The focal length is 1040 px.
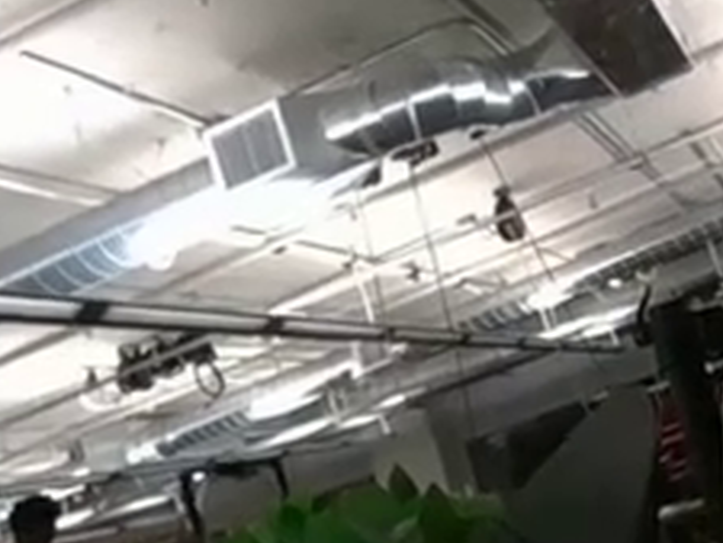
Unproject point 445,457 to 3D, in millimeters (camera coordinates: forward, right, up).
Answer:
(4846, 401, -857)

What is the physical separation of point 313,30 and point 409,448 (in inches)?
87.81

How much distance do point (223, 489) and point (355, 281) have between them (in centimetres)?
111.8

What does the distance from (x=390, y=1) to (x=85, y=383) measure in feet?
8.709

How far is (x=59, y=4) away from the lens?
9.796 ft

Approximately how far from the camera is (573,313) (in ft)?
15.843

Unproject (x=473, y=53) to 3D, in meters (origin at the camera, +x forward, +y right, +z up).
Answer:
(3.641, 0.401, 0.766)

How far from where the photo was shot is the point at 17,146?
140.70 inches

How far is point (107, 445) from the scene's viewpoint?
511.7 cm

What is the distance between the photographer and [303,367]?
198.88 inches

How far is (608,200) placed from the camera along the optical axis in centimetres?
475.9

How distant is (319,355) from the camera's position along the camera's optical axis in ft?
16.558

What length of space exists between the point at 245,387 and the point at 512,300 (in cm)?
129.8

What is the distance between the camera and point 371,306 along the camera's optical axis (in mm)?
4967

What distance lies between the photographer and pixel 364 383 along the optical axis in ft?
16.409

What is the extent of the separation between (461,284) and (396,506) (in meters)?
4.468

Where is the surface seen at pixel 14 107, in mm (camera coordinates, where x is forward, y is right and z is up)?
(3367, -994, 489)
